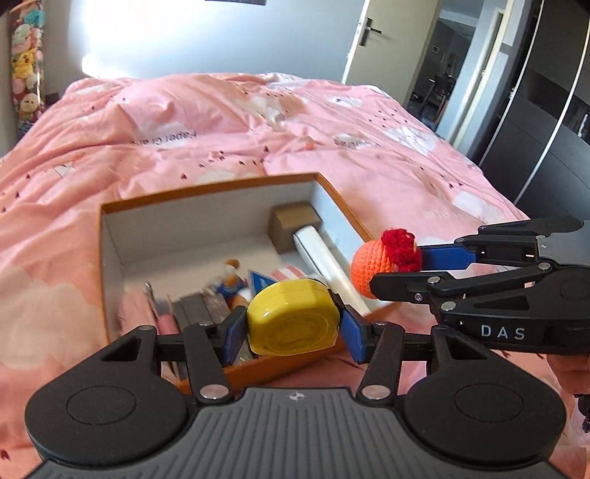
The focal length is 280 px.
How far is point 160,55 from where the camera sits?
54.90 inches

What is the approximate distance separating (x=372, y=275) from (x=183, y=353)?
132mm

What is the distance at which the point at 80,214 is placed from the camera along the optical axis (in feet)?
0.950

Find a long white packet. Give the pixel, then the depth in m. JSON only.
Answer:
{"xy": [324, 258], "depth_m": 0.357}

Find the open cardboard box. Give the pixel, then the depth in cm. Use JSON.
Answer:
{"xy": [207, 192], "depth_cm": 32.0}

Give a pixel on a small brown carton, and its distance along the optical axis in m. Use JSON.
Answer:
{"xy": [292, 223], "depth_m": 0.381}

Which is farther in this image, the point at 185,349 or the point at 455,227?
the point at 455,227

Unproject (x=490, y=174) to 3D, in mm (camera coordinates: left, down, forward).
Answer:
(-1497, -546, 1669)

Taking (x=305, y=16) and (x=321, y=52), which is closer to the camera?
(x=305, y=16)

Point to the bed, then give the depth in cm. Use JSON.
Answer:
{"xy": [184, 121], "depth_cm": 59.5}

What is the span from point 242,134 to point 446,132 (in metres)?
3.248

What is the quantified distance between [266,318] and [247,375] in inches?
4.39

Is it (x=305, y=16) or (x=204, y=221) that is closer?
(x=204, y=221)

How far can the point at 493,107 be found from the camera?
1.482 metres

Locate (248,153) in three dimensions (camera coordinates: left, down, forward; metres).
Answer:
(0.101, -0.196, 0.562)

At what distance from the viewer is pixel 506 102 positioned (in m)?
1.393

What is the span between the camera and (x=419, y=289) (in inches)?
5.89

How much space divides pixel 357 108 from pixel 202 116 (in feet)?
2.406

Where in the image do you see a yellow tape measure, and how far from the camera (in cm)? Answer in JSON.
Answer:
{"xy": [292, 319], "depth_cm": 12.7}

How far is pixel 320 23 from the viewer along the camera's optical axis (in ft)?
5.105

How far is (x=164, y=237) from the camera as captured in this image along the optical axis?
0.336 metres

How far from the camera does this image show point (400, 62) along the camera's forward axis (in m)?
1.900
